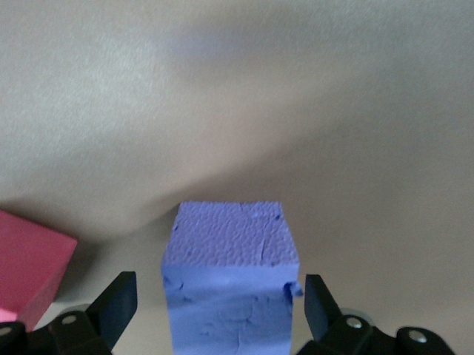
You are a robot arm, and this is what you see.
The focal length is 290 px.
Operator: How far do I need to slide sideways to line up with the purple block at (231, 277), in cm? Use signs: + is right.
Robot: 0.7
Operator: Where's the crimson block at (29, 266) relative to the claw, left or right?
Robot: left
